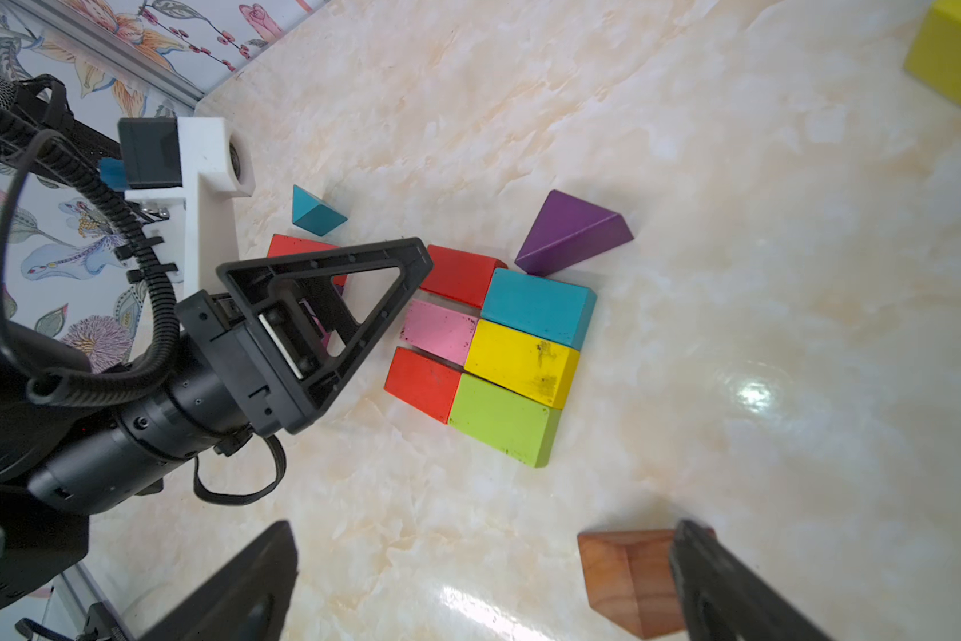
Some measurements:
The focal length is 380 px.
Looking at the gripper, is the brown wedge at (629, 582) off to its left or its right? right
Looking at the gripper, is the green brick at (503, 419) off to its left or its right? right
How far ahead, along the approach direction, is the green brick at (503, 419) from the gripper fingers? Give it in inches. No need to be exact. 4
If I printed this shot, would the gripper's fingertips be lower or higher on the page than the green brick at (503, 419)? lower
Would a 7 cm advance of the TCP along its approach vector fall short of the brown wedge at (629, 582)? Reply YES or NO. NO
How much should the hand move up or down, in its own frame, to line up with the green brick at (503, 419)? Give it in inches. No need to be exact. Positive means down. 2
